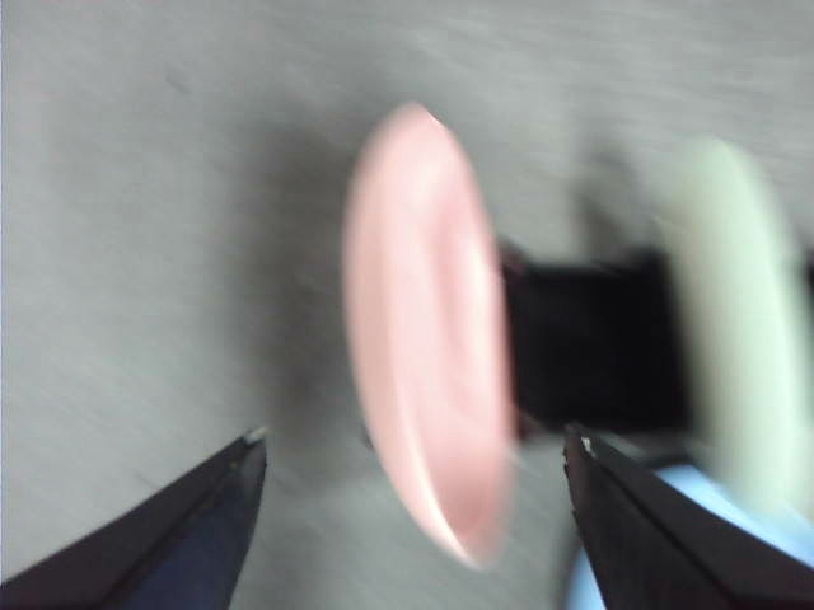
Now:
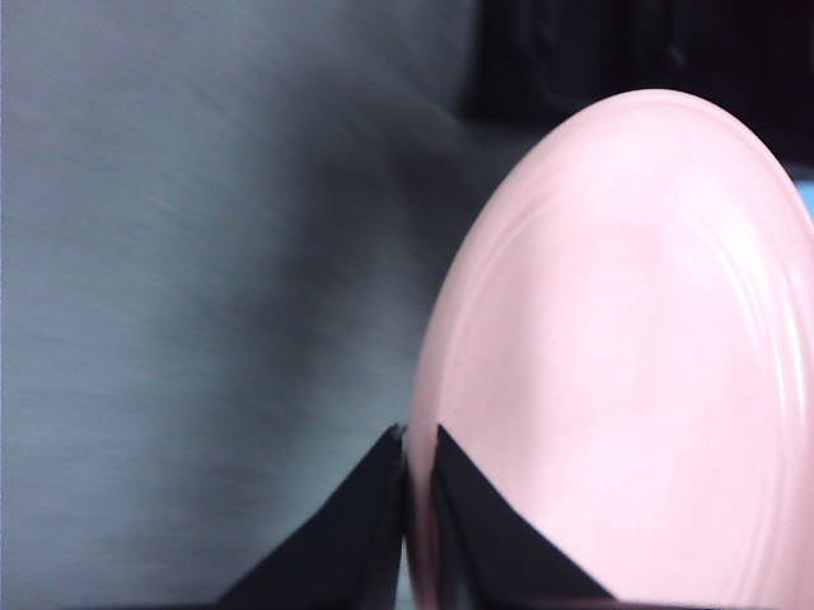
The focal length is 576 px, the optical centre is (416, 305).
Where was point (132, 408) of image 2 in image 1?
out of view
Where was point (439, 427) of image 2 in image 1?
on the gripper
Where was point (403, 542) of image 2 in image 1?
on the gripper
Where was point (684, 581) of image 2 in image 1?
out of view
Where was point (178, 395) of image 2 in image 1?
out of view
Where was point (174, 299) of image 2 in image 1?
out of view
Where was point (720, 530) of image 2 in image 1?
out of view
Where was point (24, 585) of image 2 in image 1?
out of view
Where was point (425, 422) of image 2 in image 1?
moved
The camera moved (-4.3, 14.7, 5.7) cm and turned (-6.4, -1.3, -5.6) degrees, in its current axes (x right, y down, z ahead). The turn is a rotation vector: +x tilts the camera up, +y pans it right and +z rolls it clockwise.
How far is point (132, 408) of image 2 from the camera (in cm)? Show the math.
Same point in image 1: out of view, so can't triangulate
Estimated depth ≈ 25.9 cm
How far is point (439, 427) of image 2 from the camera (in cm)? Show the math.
Same point in image 1: it moves with the camera, so can't triangulate
Estimated depth ≈ 11.8 cm
